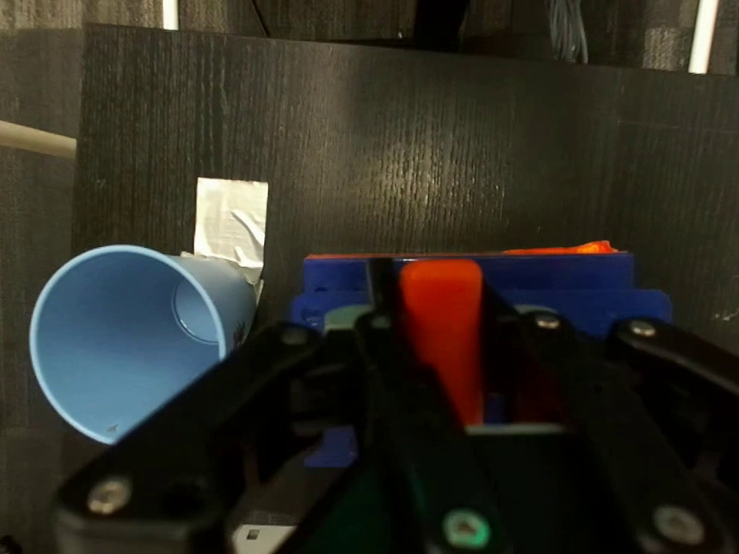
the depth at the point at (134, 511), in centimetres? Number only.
7
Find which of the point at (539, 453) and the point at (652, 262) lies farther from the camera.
point at (652, 262)
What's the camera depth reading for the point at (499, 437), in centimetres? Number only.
9
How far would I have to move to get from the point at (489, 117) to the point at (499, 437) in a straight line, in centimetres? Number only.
34
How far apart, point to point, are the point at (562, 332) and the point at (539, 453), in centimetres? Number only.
4
